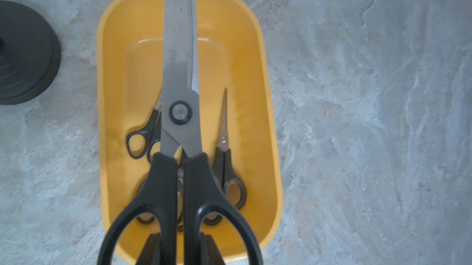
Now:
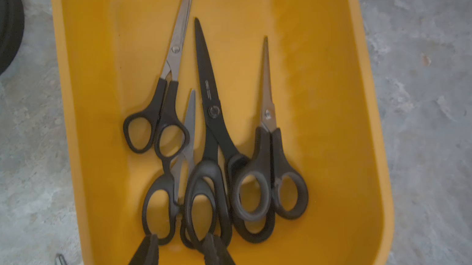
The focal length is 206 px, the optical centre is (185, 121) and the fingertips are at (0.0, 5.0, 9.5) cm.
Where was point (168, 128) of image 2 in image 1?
[157, 143]
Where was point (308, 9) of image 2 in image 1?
[248, 78]
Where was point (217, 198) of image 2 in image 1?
[185, 191]
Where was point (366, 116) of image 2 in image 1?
[271, 145]
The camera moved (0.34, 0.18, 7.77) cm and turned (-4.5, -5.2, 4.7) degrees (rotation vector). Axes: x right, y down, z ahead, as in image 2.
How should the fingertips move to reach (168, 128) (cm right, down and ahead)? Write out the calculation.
In image 1: (157, 143)
Lens distortion: small
With the camera's turn undone = (157, 143) rotated by (4.5, 5.2, -4.7) degrees = (177, 128)
Disparity in x = 177 - 168 = 9 px, too small to triangulate
Depth ~ 16.2 cm
Right of the camera = (x - centre x) * depth / focal length = (168 - 185) * 16.2 / 206 = -1.3 cm
Down from the camera = (y - centre y) * depth / focal length = (128 - 121) * 16.2 / 206 = 0.6 cm
Offset = (right, down, depth) - fingertips = (-1.3, 0.6, 16.2) - (0.0, 5.0, 9.5) = (-1.3, -4.4, 6.7) cm
Would the fingertips close on that exact spot? no
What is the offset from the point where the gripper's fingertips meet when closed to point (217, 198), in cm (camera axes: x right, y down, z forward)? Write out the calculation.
In image 1: (185, 191)
Lens distortion: small, but non-square pixels can throw off triangulation
Depth ~ 15.4 cm
Right of the camera ~ 2.4 cm
Down from the camera ~ 5.4 cm
Offset = (right, down, depth) - fingertips = (2.4, 5.4, 15.4) - (0.0, 5.0, 9.5) = (2.4, 0.4, 5.9) cm
Would the fingertips close on that exact spot? no
